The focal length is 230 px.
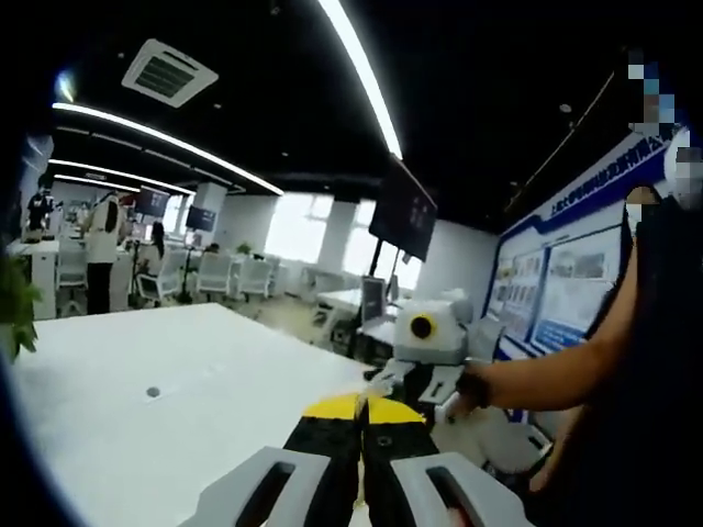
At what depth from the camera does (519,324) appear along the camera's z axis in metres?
2.219

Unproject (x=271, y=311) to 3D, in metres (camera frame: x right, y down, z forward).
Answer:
(-1.516, 0.434, 3.621)

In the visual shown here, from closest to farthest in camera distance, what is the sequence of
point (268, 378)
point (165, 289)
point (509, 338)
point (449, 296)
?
point (449, 296) → point (268, 378) → point (165, 289) → point (509, 338)

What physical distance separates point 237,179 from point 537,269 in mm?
6147

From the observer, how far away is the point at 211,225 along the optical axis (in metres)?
2.975

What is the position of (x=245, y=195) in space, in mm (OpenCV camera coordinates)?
(-3190, -2405, 5367)

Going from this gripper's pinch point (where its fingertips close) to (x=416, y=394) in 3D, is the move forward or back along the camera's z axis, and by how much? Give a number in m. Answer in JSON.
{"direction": "forward", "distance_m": 0.109}

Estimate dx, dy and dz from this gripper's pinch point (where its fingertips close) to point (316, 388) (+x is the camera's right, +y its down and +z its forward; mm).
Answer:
(-140, 263, 525)

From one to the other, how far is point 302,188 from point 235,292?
10.234 feet

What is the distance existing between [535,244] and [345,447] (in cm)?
310.2

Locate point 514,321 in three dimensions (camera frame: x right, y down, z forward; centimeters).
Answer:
(183.2, 43.8, 237.4)

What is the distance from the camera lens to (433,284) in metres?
4.279

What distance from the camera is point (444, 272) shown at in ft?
13.951

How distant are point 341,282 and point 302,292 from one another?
0.926 metres

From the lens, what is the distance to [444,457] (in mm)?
53

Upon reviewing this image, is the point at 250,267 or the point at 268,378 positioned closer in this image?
the point at 268,378

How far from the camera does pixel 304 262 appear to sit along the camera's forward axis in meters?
4.986

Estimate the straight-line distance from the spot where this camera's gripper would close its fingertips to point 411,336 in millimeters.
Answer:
117

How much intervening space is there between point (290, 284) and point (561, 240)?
4.928 m

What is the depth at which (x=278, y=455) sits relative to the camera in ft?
0.169

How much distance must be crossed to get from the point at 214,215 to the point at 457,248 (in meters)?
4.350

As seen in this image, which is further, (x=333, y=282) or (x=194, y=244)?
(x=333, y=282)

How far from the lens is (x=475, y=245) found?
13.620ft

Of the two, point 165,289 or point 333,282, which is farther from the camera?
point 333,282

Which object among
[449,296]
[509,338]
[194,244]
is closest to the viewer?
[449,296]

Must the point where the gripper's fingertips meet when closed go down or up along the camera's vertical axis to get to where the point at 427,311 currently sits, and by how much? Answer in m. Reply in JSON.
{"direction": "up", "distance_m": 0.025}

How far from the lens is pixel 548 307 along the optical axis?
5.420 ft
